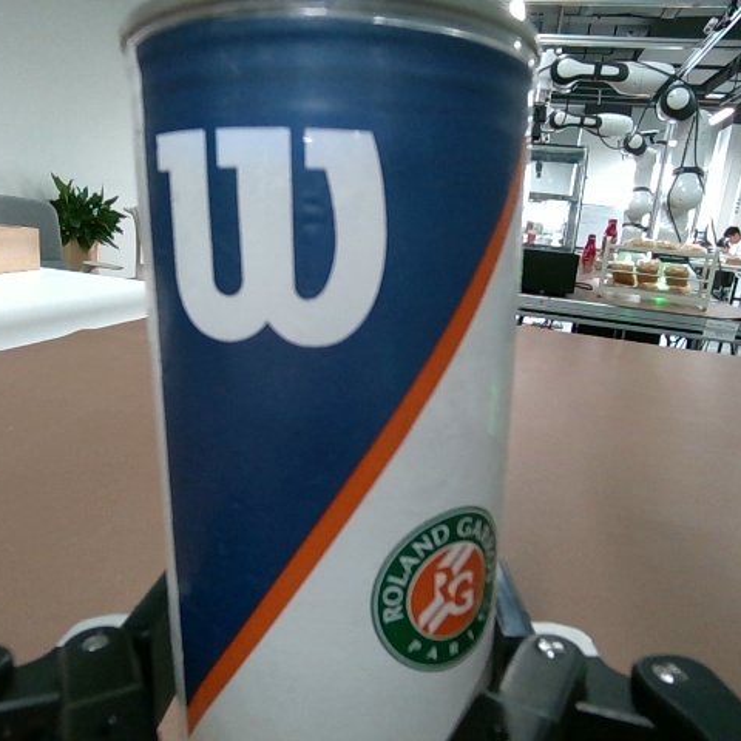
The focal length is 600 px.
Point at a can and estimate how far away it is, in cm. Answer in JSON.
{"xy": [334, 147], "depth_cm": 7.4}
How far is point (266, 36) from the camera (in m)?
0.071
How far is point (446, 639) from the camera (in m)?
0.098
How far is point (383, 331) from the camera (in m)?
0.081
